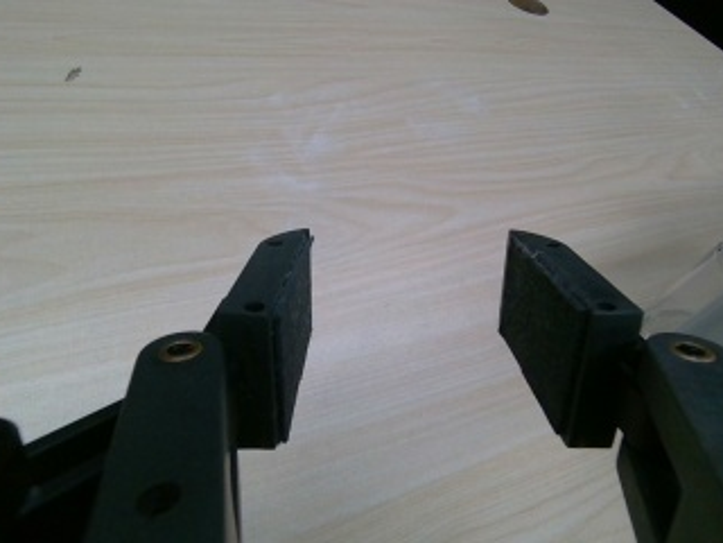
**Tell me how far into the scene the point at 545,367 sits, measured from the camera.**
9.2 centimeters

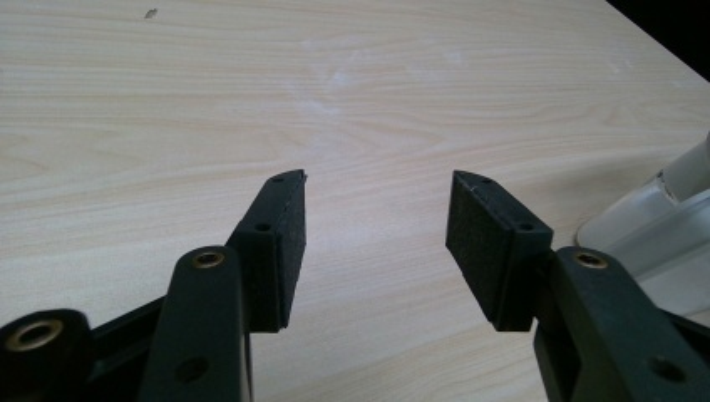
**Tell me how far into the scene the point at 54,250 sits, measured from the camera.**
15.8 centimeters

